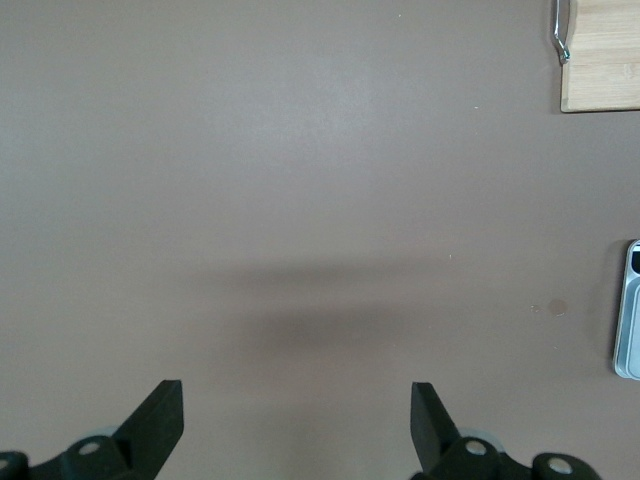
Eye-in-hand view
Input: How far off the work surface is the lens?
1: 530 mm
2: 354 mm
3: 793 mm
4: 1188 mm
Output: 1
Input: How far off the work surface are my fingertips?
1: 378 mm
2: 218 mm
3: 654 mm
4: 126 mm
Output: 1
